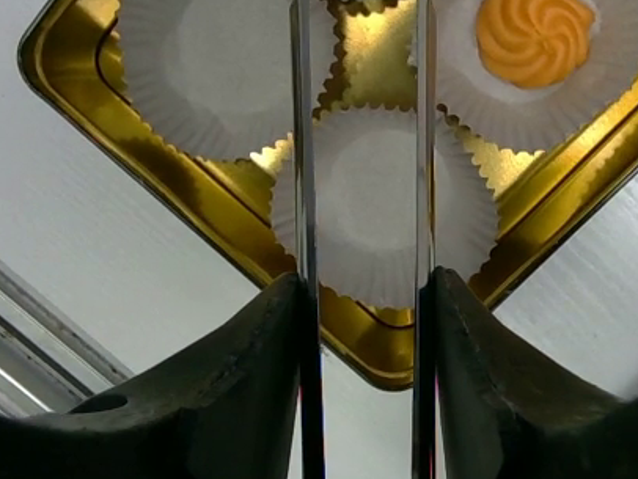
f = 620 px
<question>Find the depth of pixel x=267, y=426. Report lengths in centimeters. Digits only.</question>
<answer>9.8</answer>
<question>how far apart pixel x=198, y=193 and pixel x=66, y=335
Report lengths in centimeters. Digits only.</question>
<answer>11.1</answer>
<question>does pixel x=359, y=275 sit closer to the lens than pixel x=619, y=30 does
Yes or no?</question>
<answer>no</answer>
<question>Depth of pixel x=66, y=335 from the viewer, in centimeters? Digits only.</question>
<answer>29.6</answer>
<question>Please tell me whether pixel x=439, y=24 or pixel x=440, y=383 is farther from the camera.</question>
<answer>pixel x=439, y=24</answer>
